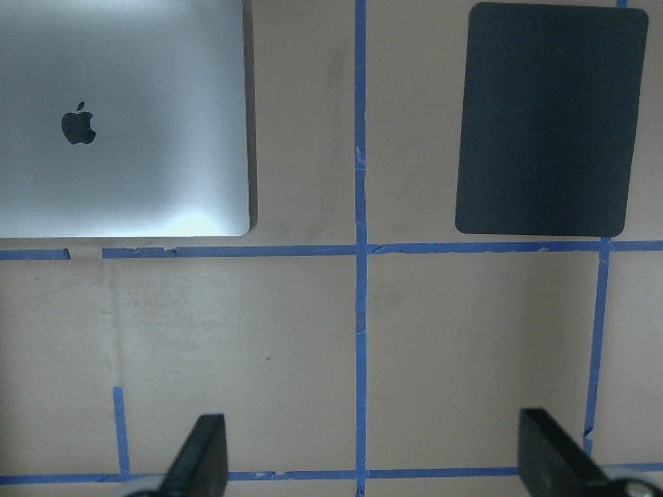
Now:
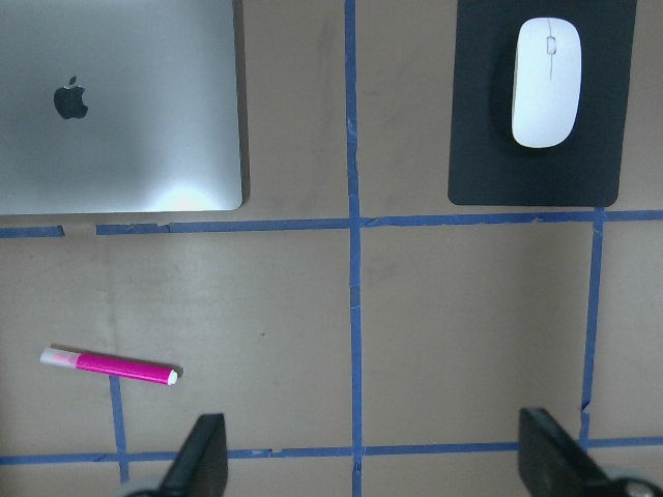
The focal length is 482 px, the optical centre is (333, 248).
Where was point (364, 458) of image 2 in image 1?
[367, 481]
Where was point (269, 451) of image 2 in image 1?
[273, 474]
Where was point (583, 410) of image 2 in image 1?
[586, 436]
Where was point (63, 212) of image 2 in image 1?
[69, 236]
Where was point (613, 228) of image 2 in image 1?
[619, 258]
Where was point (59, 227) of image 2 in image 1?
[65, 250]
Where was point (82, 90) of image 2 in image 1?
[90, 115]
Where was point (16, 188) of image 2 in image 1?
[22, 212]
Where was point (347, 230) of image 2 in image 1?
[354, 256]
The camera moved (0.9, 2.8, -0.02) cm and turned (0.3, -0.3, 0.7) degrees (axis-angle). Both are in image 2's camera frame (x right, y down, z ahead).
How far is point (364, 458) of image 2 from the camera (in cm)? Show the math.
Match in image 1: (367, 481)
Lens distortion: small
Without the rotation = (367, 481) rotated by (-0.3, 0.3, -0.7) degrees = (372, 484)
Disparity in y = 484 - 458 = 26 px
Pixels from centre = 484 - 248 = 236 px
Depth = (focal length * move down - pixels from centre * move ahead) / disparity = (482 * 2.8 - 236 * (-0.02)) / 26 = (1349.6 - (-4.72)) / 26 = 1354.32 / 26 = 52.1 cm
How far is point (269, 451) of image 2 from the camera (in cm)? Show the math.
Match in image 1: (273, 474)
Lens distortion: small
Without the rotation = (273, 474) rotated by (-0.3, 0.3, -0.7) degrees = (278, 478)
Disparity in y = 478 - 451 = 27 px
Pixels from centre = 478 - 248 = 230 px
Depth = (focal length * move down - pixels from centre * move ahead) / disparity = (482 * 2.8 - 230 * (-0.02)) / 27 = (1349.6 - (-4.6)) / 27 = 1354.2 / 27 = 50.2 cm
